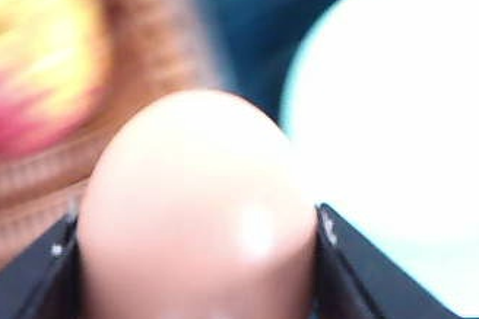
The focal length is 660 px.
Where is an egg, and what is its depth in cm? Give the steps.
Position in the image: (194, 227)
Opposite edges: (81, 255), (313, 255)
Apparent size = 313 − 81 = 232 px
True size ≈ 3.8 cm
Distance from the camera = focal length × true size ÷ apparent size = 660 × 3.8 ÷ 232 = 10.8 cm
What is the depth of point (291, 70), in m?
0.318
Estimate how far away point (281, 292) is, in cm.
10.5
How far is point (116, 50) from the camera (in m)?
0.260
